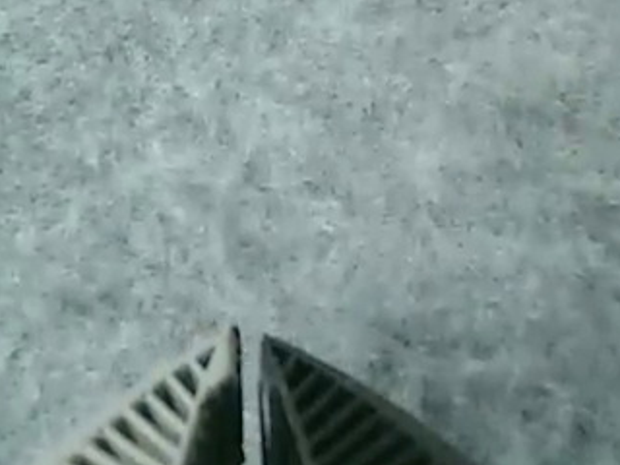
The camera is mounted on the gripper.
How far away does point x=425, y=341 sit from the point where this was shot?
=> Estimated at 16.4 centimetres.
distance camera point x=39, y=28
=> 19.8 centimetres or so.
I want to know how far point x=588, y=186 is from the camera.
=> 17.3 centimetres from the camera.
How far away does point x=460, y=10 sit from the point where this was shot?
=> It's 19.1 centimetres away.
